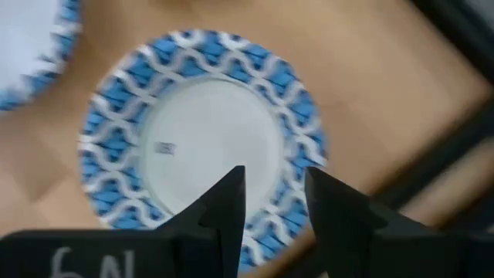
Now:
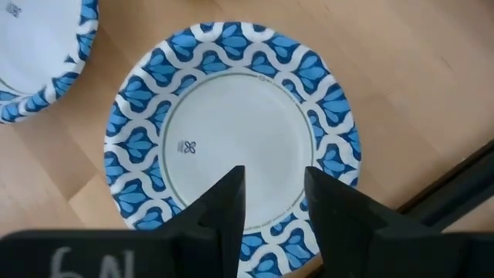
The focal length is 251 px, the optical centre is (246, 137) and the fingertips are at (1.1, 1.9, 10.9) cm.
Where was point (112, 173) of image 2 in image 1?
[89, 172]
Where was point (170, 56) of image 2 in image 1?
[151, 59]
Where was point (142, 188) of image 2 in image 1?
[118, 187]
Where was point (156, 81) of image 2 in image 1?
[135, 83]
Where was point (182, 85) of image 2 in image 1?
[161, 88]
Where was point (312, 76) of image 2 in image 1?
[282, 82]
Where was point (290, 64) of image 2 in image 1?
[263, 71]
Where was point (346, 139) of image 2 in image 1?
[313, 139]
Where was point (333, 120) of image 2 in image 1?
[301, 122]
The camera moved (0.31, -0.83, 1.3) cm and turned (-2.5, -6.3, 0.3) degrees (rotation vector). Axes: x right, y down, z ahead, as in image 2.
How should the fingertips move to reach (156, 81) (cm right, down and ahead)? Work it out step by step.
In image 1: (135, 83)
Lens distortion: small
Without the rotation = (135, 83) rotated by (2.5, 6.3, -0.3) degrees = (165, 74)
Disparity in x = 165 − 156 = 9 px, too small to triangulate
Estimated depth ≈ 18.6 cm
Right of the camera = (x − centre x) × depth ÷ focal length = (156 − 246) × 18.6 ÷ 251 = -6.7 cm
Down from the camera = (y − centre y) × depth ÷ focal length = (81 − 137) × 18.6 ÷ 251 = -4.1 cm
Offset = (right, down, depth) − fingertips = (-6.7, -4.1, 18.6) − (1.1, 1.9, 10.9) = (-7.8, -6.0, 7.7) cm
If I closed now, would that point be between the fingertips? no
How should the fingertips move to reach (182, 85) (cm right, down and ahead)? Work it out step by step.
In image 1: (161, 88)
Lens distortion: small
Without the rotation = (161, 88) rotated by (2.5, 6.3, -0.3) degrees = (190, 79)
Disparity in x = 190 − 182 = 8 px, too small to triangulate
Estimated depth ≈ 20.3 cm
Right of the camera = (x − centre x) × depth ÷ focal length = (182 − 246) × 20.3 ÷ 251 = -5.2 cm
Down from the camera = (y − centre y) × depth ÷ focal length = (85 − 137) × 20.3 ÷ 251 = -4.2 cm
Offset = (right, down, depth) − fingertips = (-5.2, -4.2, 20.3) − (1.1, 1.9, 10.9) = (-6.3, -6.1, 9.4) cm
If I closed now, would that point be between the fingertips? no
